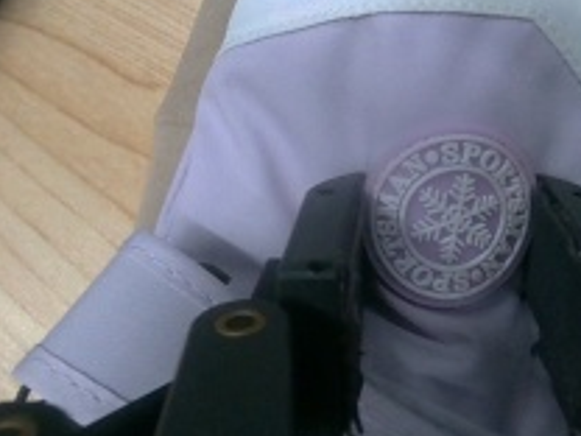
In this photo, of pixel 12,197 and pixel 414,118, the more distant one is pixel 12,197.
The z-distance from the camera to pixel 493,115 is 81 mm.
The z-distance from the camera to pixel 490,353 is 88 mm.
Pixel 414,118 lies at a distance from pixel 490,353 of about 37 mm.
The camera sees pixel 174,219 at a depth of 101 mm.
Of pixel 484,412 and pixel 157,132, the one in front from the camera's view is pixel 484,412.
